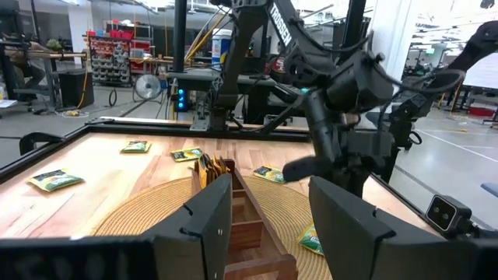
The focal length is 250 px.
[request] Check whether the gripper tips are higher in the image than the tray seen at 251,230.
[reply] Yes.
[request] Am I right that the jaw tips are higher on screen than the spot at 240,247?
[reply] Yes.
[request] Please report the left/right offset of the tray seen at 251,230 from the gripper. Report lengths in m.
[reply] 0.010 m left or so.
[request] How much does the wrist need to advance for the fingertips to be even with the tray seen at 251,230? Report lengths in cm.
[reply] I'd say 15.1 cm.
